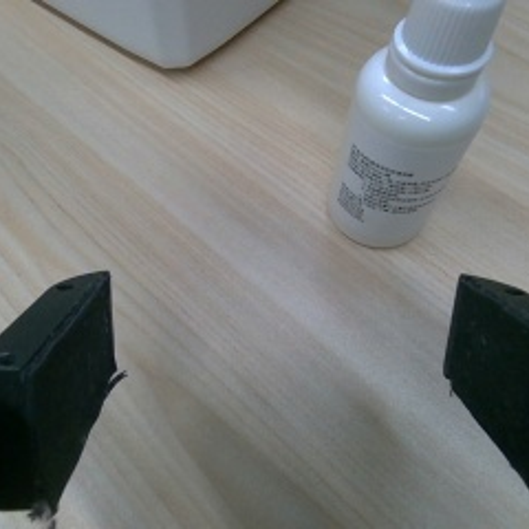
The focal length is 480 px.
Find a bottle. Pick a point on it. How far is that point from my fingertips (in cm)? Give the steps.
Where the fingertips would meet: at (270, 292), depth ≈ 11.2 cm
Bottle: at (419, 106), depth ≈ 10.4 cm
Forward = object depth - fingertip depth = 10.4 - 11.2 = -0.8 cm
Right of the fingertips ≈ 3.2 cm
Down from the fingertips ≈ -4.1 cm
Distance = √(forward² + right² + down²) = √((-0.8)² + 3.2² + (-4.1)²) = 5.3 cm
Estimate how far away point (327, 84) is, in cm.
18.3
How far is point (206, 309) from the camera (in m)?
0.139
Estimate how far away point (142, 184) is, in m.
0.161
